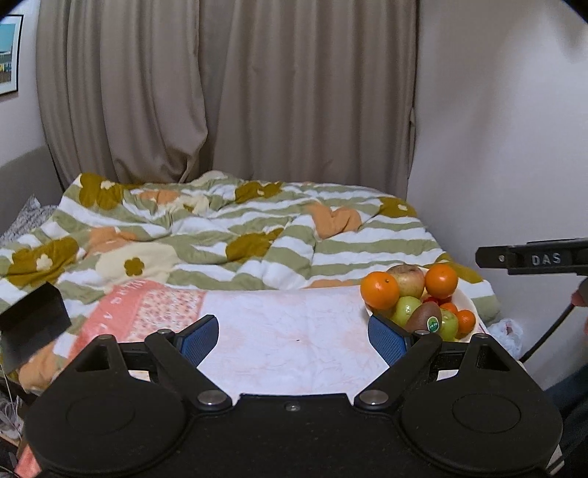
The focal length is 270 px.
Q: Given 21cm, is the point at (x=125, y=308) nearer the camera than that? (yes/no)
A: no
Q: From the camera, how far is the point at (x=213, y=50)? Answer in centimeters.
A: around 104.8cm
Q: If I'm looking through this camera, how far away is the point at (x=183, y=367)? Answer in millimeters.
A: around 76mm
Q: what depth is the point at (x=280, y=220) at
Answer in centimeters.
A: around 101.8cm
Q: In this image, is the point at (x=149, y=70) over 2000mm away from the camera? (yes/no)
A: no
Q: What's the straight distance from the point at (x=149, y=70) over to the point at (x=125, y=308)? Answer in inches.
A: around 48.9in
